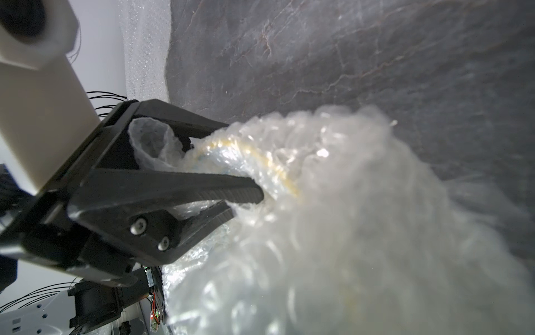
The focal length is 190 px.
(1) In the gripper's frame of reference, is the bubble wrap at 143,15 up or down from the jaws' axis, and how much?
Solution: Up: 0.159 m.
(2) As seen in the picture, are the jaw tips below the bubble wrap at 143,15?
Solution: Yes.
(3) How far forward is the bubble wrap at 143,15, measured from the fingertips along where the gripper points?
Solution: 0.320 m.
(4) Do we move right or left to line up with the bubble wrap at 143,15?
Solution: Left.
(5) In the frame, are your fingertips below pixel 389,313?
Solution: No.
